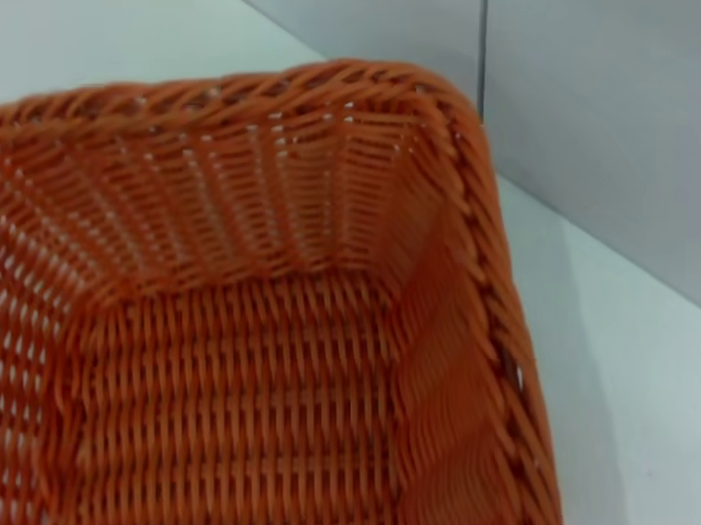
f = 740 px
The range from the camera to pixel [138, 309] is 13.1 in.
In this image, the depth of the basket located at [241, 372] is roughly 12.3 in.
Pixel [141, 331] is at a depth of 12.9 in.
